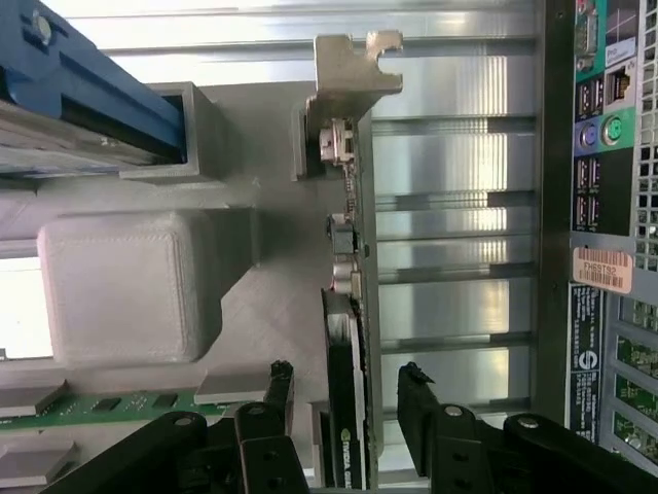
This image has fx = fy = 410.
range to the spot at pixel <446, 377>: 23.0 centimetres
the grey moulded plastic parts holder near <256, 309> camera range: 21.6 centimetres
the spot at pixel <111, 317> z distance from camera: 6.9 centimetres
